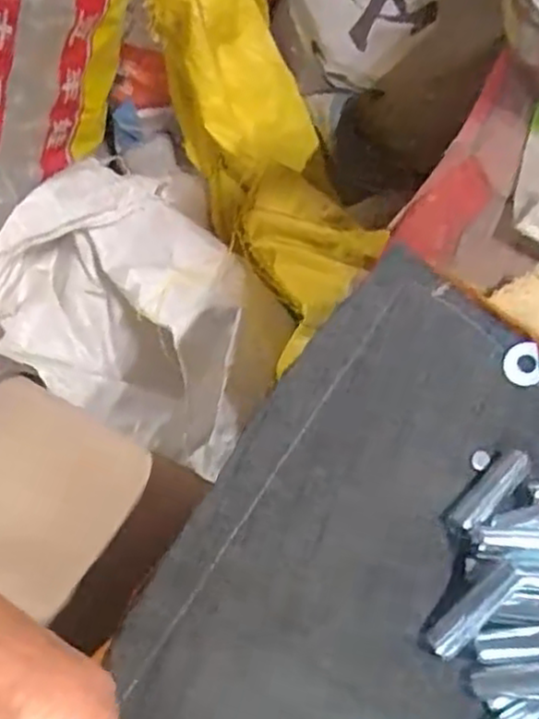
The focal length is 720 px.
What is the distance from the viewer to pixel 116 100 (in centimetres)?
95.3

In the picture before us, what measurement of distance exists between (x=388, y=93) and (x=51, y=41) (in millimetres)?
429

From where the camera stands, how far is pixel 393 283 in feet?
1.05

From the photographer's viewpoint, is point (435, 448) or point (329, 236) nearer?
point (435, 448)

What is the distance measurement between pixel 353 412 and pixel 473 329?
0.07 m

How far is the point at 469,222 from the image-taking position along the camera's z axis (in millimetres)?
385

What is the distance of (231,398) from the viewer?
659 millimetres

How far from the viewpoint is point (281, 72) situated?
2.823 feet

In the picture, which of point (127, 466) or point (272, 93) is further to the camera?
point (272, 93)

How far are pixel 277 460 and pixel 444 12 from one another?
0.72 meters

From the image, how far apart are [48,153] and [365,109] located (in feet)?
1.35

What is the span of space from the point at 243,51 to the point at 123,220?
272mm

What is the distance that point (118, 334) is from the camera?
2.597 ft

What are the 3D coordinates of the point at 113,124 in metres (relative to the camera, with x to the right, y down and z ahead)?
(-0.203, -0.304, 0.937)

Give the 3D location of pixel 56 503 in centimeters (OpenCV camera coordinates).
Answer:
(-11.0, 7.5, 36.5)

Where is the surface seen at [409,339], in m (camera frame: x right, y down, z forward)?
(0.060, -0.009, 0.312)

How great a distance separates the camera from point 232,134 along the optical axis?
847mm

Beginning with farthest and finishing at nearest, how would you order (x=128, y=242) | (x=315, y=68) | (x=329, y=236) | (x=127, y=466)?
(x=315, y=68)
(x=128, y=242)
(x=329, y=236)
(x=127, y=466)

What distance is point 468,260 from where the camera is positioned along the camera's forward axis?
373 millimetres

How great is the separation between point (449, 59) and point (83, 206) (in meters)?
0.47

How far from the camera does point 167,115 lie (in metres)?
0.96

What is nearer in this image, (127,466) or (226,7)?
(127,466)

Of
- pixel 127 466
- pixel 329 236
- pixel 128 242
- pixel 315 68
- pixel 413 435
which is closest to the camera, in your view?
pixel 413 435
